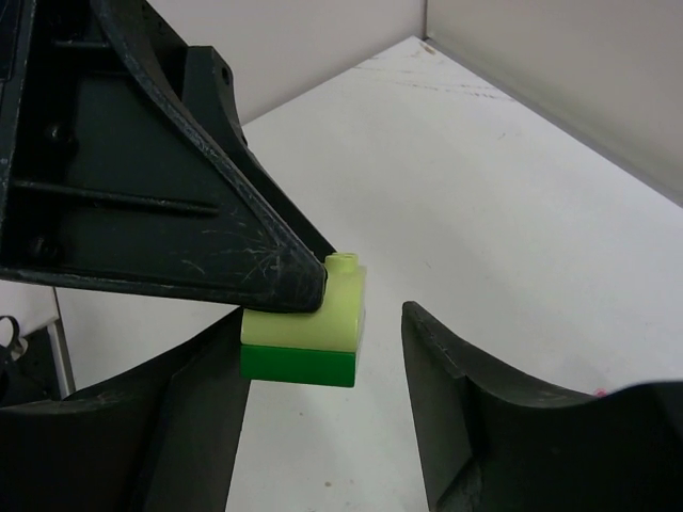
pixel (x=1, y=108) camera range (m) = 0.103
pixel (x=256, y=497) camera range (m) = 0.394
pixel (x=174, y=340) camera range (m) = 0.501
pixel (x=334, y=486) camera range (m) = 0.388
